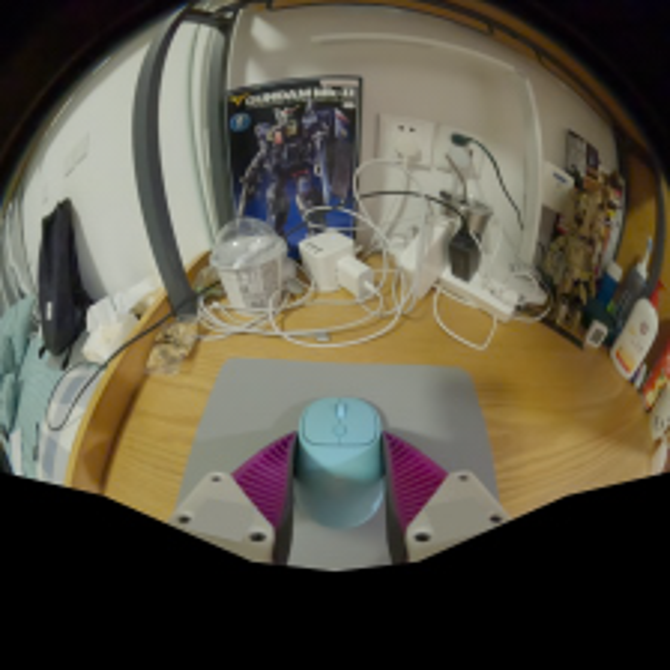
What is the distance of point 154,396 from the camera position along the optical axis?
0.23 m

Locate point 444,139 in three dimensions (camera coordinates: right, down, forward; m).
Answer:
(0.175, -0.313, 0.303)

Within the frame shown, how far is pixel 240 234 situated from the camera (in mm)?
281

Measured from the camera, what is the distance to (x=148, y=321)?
0.26 m

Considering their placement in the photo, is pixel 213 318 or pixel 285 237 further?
pixel 285 237

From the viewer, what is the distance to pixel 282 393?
9.47 inches

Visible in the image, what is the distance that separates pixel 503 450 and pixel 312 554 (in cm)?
18.8

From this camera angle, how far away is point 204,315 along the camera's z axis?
0.31 m

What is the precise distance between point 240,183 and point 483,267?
16.13 inches

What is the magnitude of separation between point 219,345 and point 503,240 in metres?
0.52

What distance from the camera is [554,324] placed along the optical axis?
12.39 inches

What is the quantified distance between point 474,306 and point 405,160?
25.2 cm

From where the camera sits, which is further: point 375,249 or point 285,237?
point 375,249

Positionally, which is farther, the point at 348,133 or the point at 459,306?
the point at 459,306

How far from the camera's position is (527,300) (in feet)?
1.10

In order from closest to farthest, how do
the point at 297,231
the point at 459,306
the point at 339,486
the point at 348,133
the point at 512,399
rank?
the point at 339,486, the point at 512,399, the point at 348,133, the point at 459,306, the point at 297,231

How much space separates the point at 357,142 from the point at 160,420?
0.41m

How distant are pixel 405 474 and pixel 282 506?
0.194 feet

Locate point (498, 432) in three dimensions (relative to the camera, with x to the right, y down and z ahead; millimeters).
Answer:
(156, 94, 202)

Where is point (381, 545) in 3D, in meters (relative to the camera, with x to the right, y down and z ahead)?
(0.033, 0.153, 0.139)

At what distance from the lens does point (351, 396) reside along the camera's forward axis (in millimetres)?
239

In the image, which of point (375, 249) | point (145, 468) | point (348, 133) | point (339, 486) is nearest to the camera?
point (339, 486)

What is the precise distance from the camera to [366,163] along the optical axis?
1.164ft
